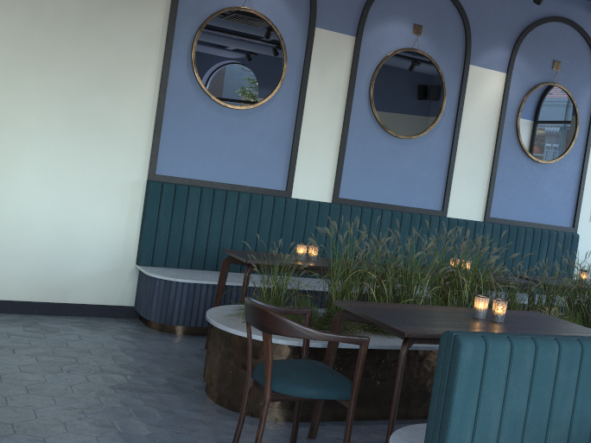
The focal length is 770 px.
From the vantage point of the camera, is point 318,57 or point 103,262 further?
point 318,57

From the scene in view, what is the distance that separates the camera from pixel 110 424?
155 inches

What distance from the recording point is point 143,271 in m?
6.10

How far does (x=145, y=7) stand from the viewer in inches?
241

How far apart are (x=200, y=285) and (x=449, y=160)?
2946mm

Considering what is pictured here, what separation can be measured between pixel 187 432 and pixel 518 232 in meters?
4.99

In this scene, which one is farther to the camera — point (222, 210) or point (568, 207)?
point (568, 207)

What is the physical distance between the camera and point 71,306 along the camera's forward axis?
616cm

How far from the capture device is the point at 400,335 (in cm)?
347

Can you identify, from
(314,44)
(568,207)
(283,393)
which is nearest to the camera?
(283,393)

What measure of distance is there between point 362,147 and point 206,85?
1.60 m

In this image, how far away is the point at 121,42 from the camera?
6084 millimetres

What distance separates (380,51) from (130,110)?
2.39 m

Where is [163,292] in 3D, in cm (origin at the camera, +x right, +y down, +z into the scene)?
(-102, 55, 598)

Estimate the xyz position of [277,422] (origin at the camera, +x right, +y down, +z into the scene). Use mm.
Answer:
(-98, 1121, 4296)

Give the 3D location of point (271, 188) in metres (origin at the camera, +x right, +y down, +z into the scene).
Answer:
(-0.21, -0.29, 6.78)

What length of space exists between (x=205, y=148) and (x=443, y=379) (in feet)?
14.0

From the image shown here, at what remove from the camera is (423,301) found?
15.7 feet

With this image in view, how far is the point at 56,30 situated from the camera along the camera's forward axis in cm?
587

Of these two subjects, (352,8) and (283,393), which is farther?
(352,8)

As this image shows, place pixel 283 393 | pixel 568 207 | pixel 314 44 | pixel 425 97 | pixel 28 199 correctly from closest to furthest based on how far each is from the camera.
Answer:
1. pixel 283 393
2. pixel 28 199
3. pixel 314 44
4. pixel 425 97
5. pixel 568 207

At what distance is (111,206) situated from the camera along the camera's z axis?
6.21 m

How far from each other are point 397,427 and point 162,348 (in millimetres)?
1914
